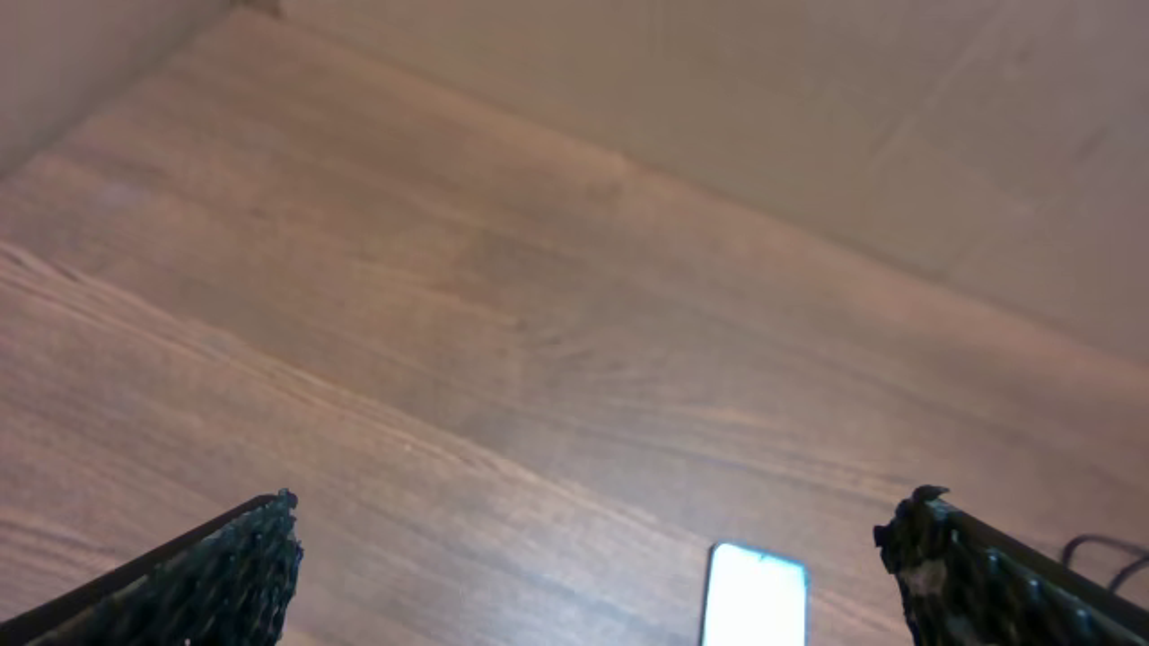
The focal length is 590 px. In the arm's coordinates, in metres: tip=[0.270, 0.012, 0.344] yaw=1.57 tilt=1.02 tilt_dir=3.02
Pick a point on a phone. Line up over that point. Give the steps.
Phone: pixel (756, 582)
Going straight down, the gripper lands at: (469, 642)
Gap right in the image ≈ 0.212 m
Gap up in the image ≈ 0.044 m
Image right, in the arm's axes = (cos(yaw), sin(yaw)) = (cos(1.57), sin(1.57)) = (0.001, 1.000)
Image up, in the arm's axes = (-sin(yaw), cos(yaw)) = (-1.000, 0.001)
Move = gap right * image right + gap up * image up = 0.212 * (0.001, 1.000) + 0.044 * (-1.000, 0.001) = (-0.044, 0.212) m
Target = tip + move = (0.270, 0.012) + (-0.044, 0.212) = (0.226, 0.224) m
Distance to move = sqrt((-0.044)^2 + 0.212^2) = 0.217 m
Lined up to begin with (within 0.02 m)? 0.217 >= 0.02, so no
